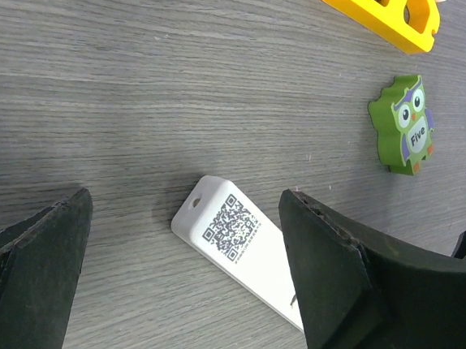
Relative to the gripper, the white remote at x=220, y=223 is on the right.
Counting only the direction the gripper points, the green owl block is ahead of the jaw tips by 4.1 in.
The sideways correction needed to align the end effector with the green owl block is 5.9 in right.
